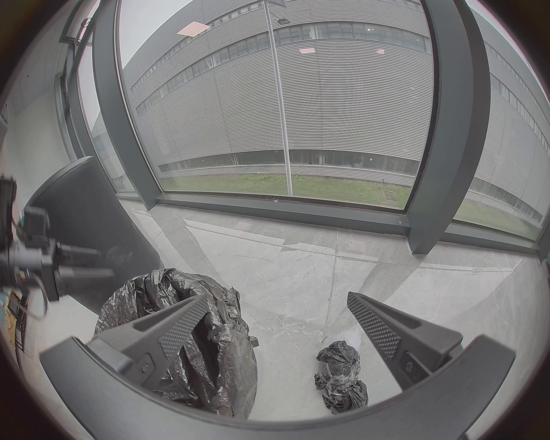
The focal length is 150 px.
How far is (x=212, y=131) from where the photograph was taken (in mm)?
528

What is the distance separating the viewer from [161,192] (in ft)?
2.983

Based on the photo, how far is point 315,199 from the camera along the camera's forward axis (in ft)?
1.855

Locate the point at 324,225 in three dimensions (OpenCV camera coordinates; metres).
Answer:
(0.183, 0.018, 0.525)

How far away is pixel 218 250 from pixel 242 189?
11.85 inches

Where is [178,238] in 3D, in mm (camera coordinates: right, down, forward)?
(-421, 79, 583)

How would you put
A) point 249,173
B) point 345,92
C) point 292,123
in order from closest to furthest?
point 345,92 < point 292,123 < point 249,173

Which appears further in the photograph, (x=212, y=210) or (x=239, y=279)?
(x=212, y=210)

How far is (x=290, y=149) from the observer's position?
0.484 metres

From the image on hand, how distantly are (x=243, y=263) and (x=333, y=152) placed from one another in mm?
460

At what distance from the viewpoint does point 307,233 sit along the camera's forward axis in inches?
20.29

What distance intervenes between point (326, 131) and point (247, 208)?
0.414 metres

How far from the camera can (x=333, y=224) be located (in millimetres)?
511

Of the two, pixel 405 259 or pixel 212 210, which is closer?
pixel 405 259

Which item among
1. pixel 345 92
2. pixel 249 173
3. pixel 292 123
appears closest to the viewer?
pixel 345 92

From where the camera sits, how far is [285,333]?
291mm

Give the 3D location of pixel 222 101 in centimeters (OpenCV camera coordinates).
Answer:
(-18.9, -43.4, 43.4)

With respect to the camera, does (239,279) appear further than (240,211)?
No

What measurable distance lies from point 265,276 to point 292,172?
0.373 meters

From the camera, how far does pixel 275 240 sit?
509 millimetres

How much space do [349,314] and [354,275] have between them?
113 millimetres

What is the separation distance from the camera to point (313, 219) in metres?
0.531

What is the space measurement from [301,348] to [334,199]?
487 mm
